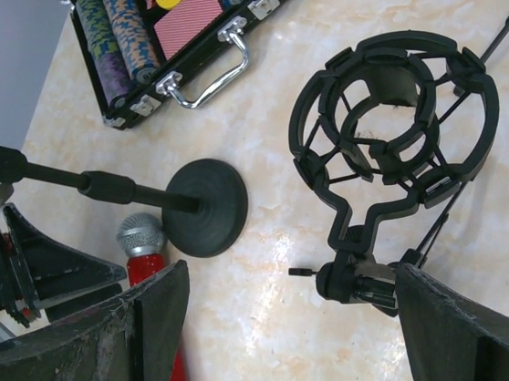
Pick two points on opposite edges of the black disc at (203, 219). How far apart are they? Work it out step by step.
Physical size ≈ 10.5 cm
Opposite edges: (197, 256), (214, 160)
Size in the image = √((214 − 197)² + (256 − 160)²) = 97 px
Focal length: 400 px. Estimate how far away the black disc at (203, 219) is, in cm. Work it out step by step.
Depth = focal length × physical size / size in the image = 400 × 10.5 / 97 = 43.3 cm
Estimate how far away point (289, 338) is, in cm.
38.2
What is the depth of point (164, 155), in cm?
48.0
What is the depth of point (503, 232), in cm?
31.4
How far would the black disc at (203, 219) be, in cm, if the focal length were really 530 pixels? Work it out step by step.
Depth = focal length × physical size / size in the image = 530 × 10.5 / 97 = 57.4 cm
